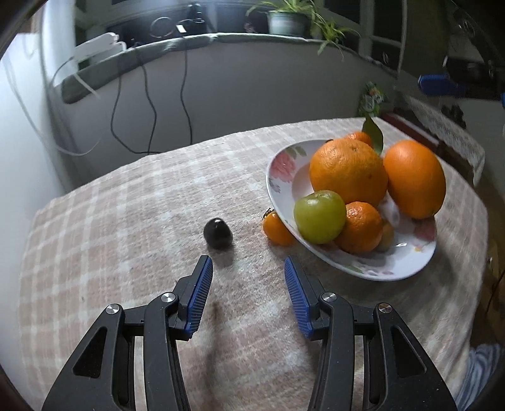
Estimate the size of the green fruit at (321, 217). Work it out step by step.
Physical size ≈ 3.1 cm
Endpoints: (311, 193), (331, 240)
Apparent size = √((331 - 311)² + (240 - 193)²) = 51 px
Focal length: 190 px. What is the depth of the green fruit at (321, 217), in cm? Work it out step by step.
Distance = focal length × physical size / apparent size = 190 × 3.1 / 51 = 11.5 cm
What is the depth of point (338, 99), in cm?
66.7
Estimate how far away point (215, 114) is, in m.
0.514
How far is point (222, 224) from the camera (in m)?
0.143
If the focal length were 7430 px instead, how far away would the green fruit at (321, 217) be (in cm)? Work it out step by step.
Distance = focal length × physical size / apparent size = 7430 × 3.1 / 51 = 451.6 cm
